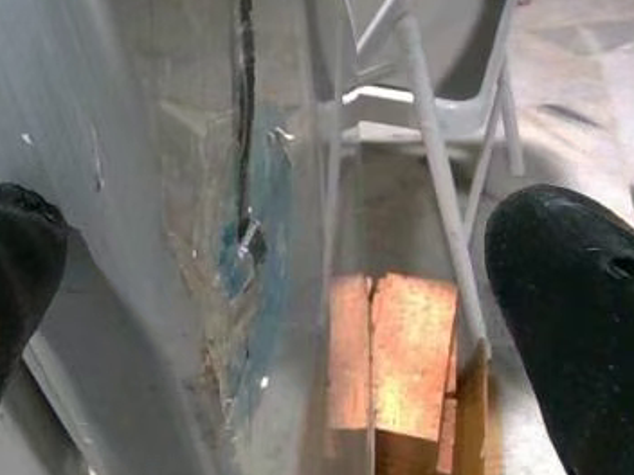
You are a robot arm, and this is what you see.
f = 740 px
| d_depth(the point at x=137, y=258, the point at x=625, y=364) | 2.3 cm. |
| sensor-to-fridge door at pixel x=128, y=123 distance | 8.9 cm. |
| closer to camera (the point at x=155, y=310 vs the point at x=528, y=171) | The point at x=155, y=310. |
